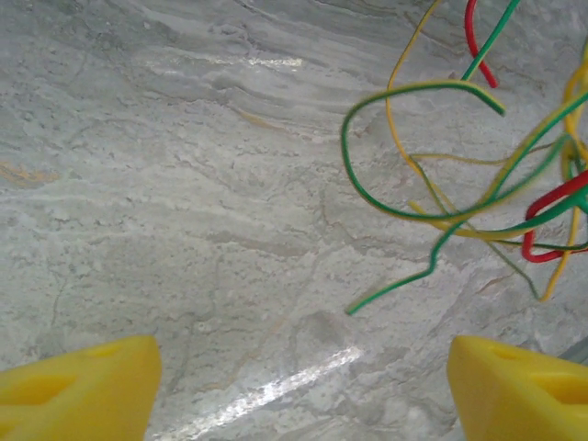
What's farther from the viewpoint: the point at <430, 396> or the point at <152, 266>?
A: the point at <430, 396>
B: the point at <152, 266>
A: the point at <430, 396>
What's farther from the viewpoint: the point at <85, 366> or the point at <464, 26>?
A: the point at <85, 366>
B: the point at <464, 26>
B: the point at <464, 26>
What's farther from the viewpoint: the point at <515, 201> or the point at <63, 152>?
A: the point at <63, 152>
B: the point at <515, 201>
B: the point at <515, 201>
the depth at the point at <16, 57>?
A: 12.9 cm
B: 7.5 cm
A: 12.9 cm
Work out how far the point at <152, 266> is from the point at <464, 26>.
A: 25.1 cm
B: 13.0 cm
A: 25.1 cm
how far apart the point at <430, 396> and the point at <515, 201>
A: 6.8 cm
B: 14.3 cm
B: 14.3 cm
